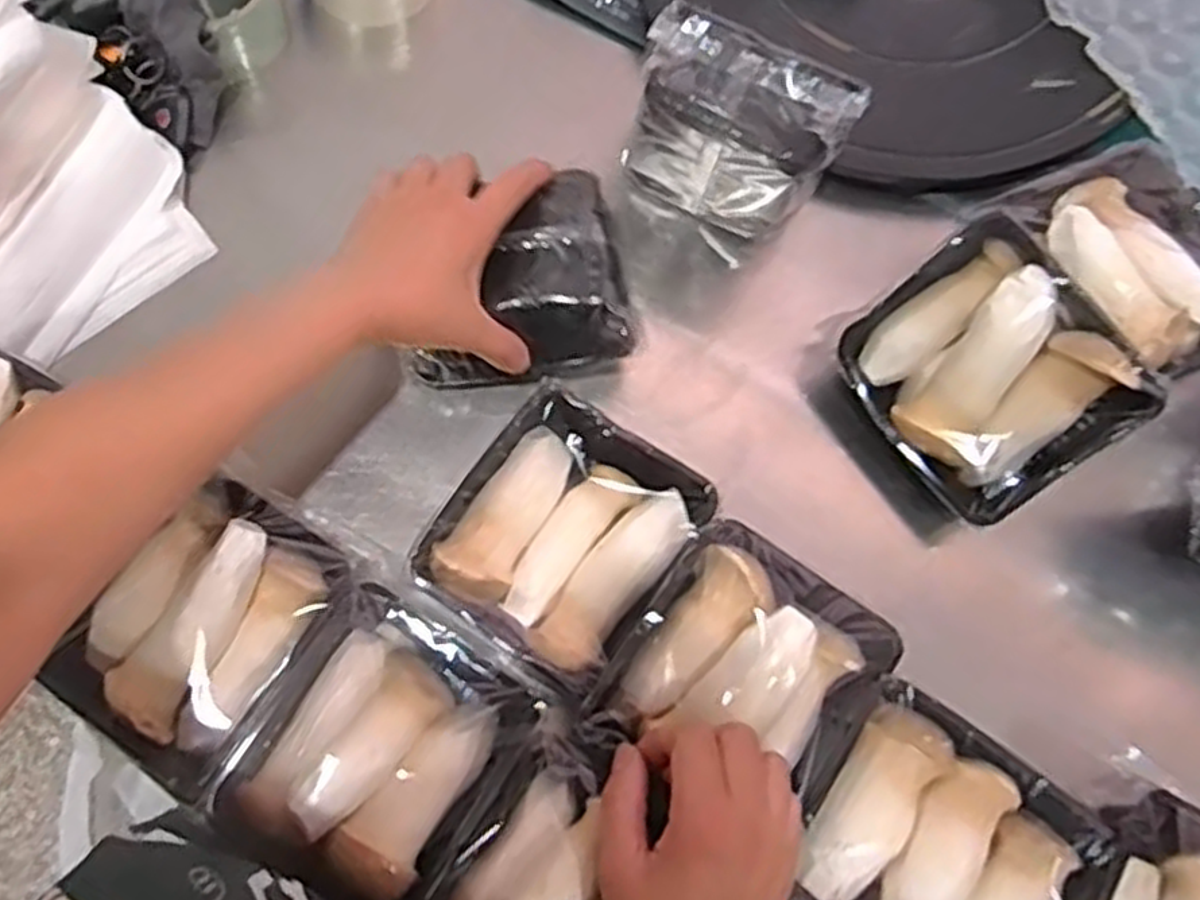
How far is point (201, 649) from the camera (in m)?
0.491
